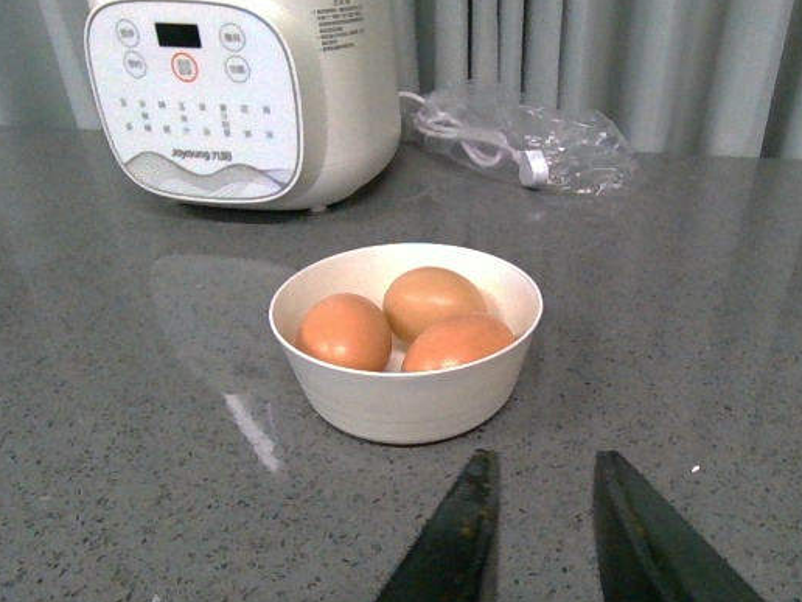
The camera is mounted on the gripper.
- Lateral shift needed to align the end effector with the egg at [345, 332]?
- left: 6.6 cm
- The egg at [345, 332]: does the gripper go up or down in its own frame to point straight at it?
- down
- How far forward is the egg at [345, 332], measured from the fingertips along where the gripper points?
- around 14.9 cm
